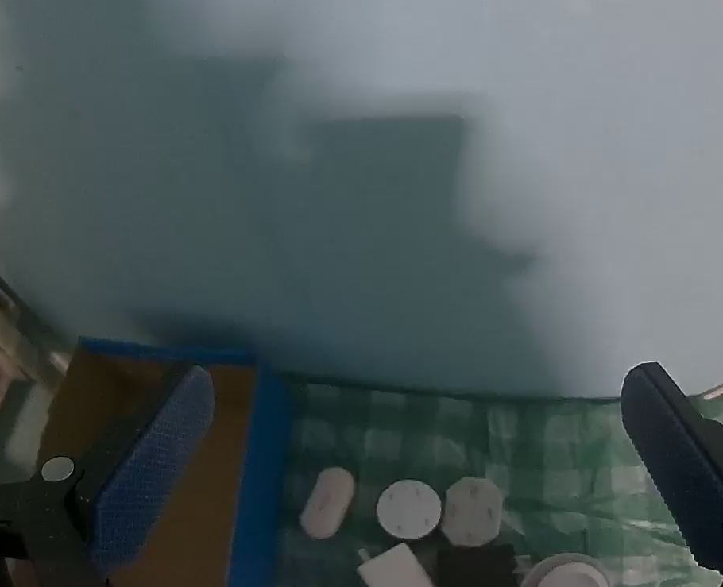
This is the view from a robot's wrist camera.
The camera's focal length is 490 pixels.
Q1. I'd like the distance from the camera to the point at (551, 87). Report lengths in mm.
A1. 208 mm

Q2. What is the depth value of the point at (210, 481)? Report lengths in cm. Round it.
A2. 49 cm

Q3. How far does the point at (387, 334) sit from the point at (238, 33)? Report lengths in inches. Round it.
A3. 11 in

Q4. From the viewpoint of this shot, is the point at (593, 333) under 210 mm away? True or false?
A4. False

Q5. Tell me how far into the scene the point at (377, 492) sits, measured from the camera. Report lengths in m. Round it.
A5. 0.46 m

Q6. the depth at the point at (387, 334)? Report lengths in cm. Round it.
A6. 43 cm

